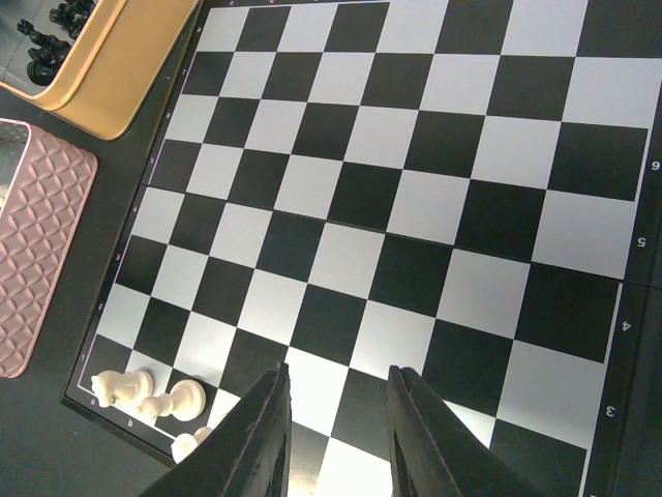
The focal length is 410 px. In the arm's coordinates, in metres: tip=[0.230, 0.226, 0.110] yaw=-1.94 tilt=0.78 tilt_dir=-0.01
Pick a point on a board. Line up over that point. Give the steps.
Board: at (403, 183)
Spot straight below the gripper: (404, 376)
Offset right in the picture ≈ 0.005 m
Offset up in the picture ≈ 0.088 m
Picture right, in the arm's axes = (cos(yaw), sin(yaw)) = (cos(-1.94), sin(-1.94)) = (-0.361, -0.933)
Picture up, in the arm's axes = (-sin(yaw), cos(yaw)) = (0.933, -0.361)
Move = offset right · picture right + offset up · picture up = 0.005 · (-0.361, -0.933) + 0.088 · (0.933, -0.361) = (0.080, -0.036) m
Target = tip + move = (0.230, 0.226) + (0.080, -0.036) = (0.310, 0.190) m
Distance to move = √(0.080² + (-0.036)²) = 0.088 m
Lined up before moving (within 0.02 m)? 0.088 ≥ 0.02, so no
